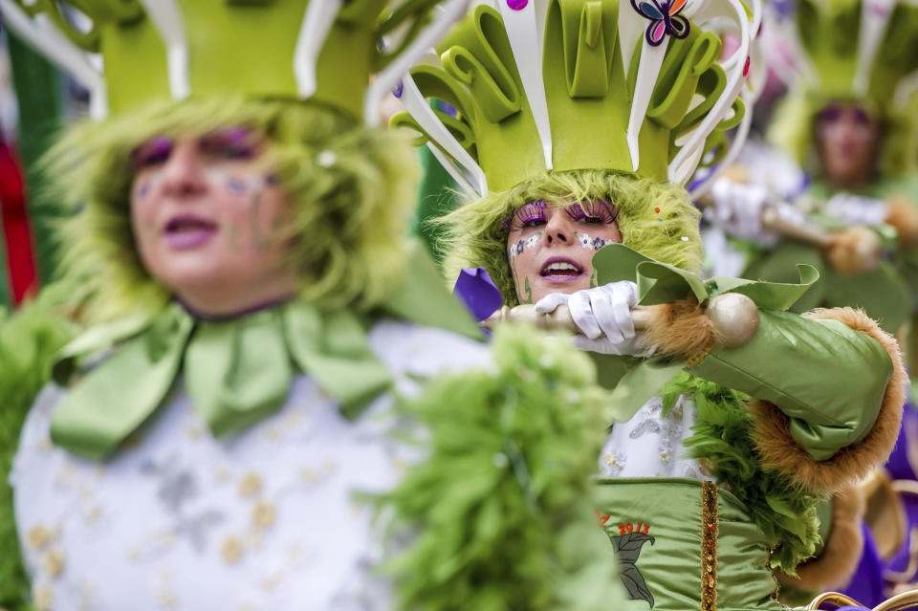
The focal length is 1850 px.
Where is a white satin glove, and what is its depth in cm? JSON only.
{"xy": [600, 316], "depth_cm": 220.7}
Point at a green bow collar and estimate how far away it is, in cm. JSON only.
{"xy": [234, 362], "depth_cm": 190.9}
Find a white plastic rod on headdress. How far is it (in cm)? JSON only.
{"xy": [644, 94], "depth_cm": 255.6}
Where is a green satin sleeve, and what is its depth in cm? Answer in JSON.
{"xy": [809, 377], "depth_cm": 222.5}
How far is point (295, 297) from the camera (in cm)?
194.0
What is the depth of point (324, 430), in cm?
187.8
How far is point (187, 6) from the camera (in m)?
1.91
